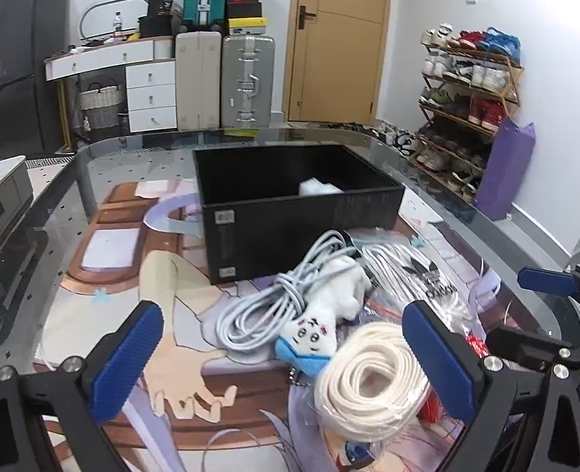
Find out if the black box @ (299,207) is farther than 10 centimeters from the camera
yes
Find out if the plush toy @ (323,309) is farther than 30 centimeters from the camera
no
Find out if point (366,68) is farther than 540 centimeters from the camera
no
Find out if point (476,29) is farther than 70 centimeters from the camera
yes
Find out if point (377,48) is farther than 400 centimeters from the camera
no
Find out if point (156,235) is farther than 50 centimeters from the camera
no
